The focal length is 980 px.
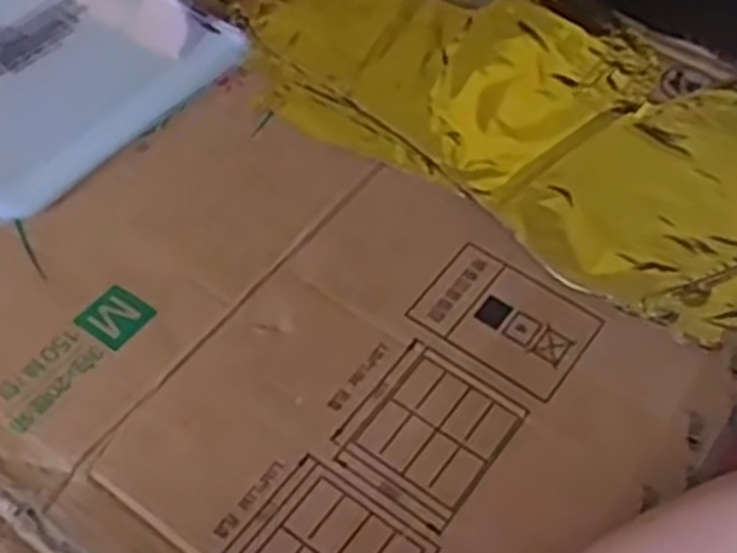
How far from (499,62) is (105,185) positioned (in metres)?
0.275

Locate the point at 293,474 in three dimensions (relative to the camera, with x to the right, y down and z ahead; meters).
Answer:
(-0.037, 0.099, 0.488)

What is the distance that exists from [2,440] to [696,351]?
37.3 centimetres

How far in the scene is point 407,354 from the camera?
53.5 centimetres

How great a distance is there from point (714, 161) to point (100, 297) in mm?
391

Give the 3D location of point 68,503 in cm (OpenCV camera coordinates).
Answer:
(-14.5, 11.0, 47.2)

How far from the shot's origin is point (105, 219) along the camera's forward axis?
1.926ft

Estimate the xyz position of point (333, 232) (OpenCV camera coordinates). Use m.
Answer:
(-0.021, -0.026, 0.582)

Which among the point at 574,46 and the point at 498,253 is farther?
the point at 574,46

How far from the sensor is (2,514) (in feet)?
1.531

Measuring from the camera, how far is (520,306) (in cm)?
56.1

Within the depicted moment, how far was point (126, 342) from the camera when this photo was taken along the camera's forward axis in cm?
53.1

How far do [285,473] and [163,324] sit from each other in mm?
113

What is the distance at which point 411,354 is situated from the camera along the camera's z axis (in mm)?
535

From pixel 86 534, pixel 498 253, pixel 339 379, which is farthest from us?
pixel 498 253

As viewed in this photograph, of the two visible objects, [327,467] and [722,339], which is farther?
[722,339]

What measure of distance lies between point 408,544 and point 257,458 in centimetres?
8.6

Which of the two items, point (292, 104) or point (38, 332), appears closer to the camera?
point (38, 332)

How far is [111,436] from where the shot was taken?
492mm

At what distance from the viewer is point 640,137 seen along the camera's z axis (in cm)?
63.9

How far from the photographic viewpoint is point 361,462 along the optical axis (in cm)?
49.4

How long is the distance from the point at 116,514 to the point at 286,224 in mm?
203

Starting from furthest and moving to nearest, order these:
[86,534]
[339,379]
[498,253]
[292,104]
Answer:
1. [292,104]
2. [498,253]
3. [339,379]
4. [86,534]
